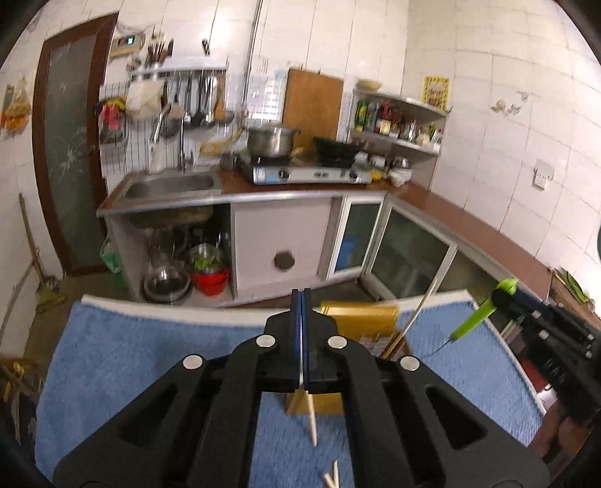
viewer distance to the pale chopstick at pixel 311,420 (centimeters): 25.8
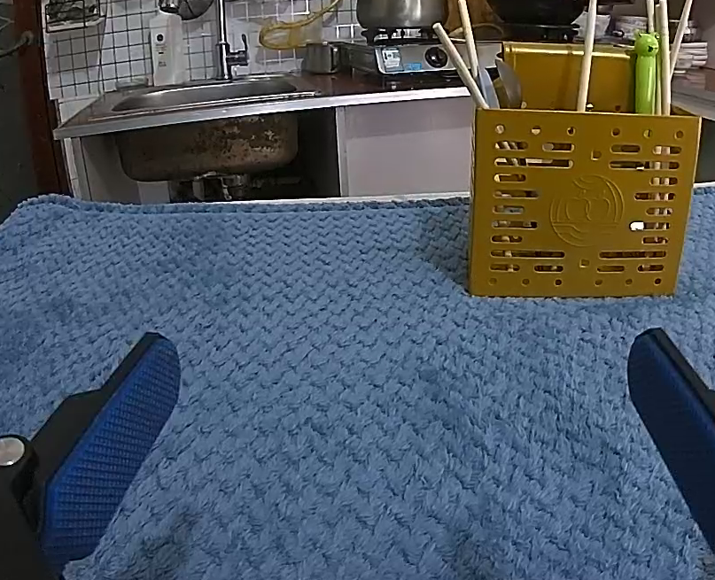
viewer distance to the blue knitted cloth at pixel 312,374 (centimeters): 30.8
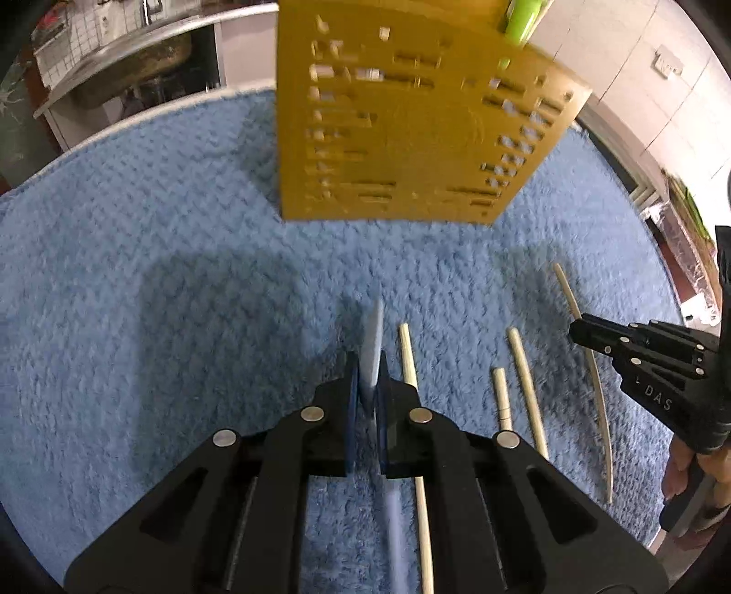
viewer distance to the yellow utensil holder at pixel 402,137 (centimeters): 10.8
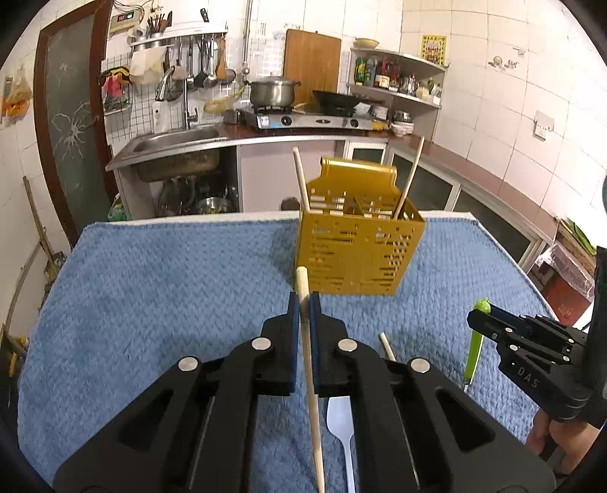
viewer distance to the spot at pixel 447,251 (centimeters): 43.9
